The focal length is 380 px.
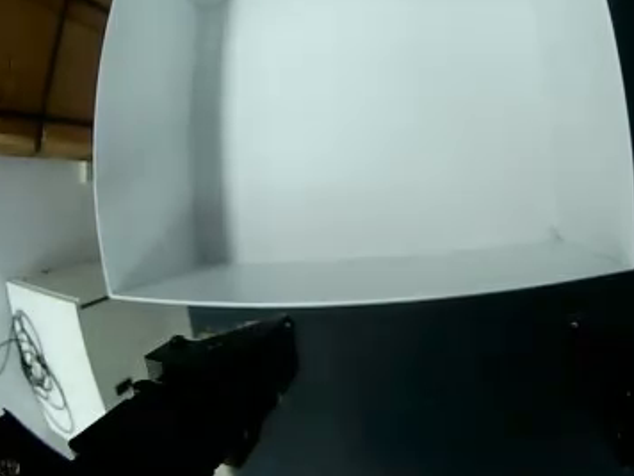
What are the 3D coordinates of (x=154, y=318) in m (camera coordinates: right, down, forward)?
(-0.487, 0.237, 1.014)

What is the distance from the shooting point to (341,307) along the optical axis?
36.6cm

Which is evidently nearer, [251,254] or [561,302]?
[561,302]

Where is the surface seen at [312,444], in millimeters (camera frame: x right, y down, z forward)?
(-21, 245, 404)

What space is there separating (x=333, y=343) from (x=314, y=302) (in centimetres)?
16.7

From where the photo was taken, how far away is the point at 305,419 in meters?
0.40

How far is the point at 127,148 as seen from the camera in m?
0.29

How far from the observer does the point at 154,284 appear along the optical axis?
318 mm

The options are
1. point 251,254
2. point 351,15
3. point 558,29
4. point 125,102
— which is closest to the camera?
point 558,29

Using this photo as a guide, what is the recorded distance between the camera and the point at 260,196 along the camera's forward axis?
0.37 m

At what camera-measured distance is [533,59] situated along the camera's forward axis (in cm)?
28.1

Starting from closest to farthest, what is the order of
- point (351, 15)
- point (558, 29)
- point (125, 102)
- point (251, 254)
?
point (558, 29)
point (125, 102)
point (351, 15)
point (251, 254)

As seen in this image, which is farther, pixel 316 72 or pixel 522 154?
pixel 316 72

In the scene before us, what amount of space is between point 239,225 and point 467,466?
14.48 inches

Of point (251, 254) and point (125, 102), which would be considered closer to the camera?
point (125, 102)

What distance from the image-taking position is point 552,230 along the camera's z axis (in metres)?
0.30

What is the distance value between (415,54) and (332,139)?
0.11m

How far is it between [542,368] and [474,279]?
19.0 cm

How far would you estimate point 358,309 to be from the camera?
0.36 metres

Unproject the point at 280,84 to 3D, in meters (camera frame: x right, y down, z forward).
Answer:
(-0.042, -0.148, 0.353)

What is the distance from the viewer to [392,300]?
0.688ft

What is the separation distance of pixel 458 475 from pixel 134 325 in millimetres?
997

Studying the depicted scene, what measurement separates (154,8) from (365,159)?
0.866 ft
